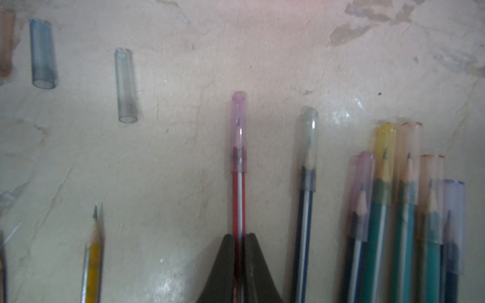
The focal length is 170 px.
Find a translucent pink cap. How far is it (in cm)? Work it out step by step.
Location: (238, 116)
Opposite edges: (238, 91), (239, 172)
Span in the image = sqrt((239 - 238)**2 + (172 - 91)**2) = 81 px
Actual span ~ 5.0 cm
Distance = focal length * actual span / span in the image = 170 * 5.0 / 81 = 10.5 cm
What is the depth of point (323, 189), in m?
0.105
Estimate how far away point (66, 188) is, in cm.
10.4
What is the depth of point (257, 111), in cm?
11.3
